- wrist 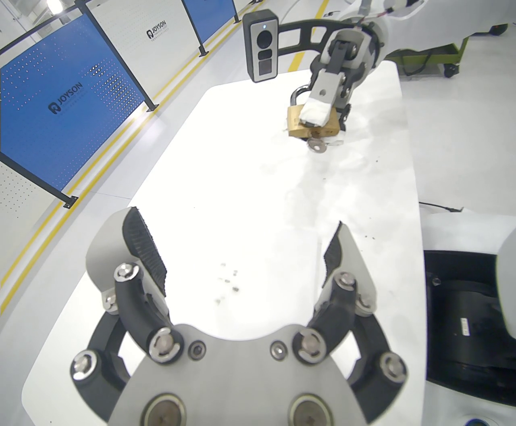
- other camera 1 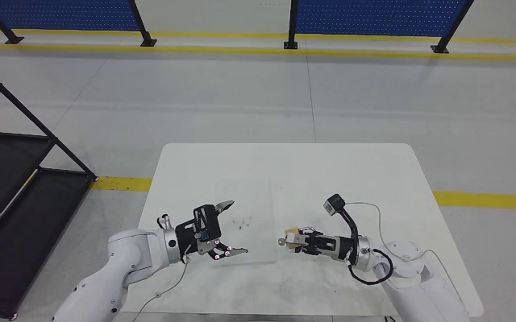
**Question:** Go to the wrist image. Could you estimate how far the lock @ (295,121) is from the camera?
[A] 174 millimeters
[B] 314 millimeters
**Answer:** A

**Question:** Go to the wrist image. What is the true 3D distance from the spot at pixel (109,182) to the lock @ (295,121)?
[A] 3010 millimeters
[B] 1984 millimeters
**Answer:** B

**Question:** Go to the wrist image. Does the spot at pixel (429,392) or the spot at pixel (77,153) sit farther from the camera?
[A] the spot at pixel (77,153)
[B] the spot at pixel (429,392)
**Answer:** A

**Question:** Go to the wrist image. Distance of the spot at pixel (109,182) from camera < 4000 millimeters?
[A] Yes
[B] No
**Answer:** A

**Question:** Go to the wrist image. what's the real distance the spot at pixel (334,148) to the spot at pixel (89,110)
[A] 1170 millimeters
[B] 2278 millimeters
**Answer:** B

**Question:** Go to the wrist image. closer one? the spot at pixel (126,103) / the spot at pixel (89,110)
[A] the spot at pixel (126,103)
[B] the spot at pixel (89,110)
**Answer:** B

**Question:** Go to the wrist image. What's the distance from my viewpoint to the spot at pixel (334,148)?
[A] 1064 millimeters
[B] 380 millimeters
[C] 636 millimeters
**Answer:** B

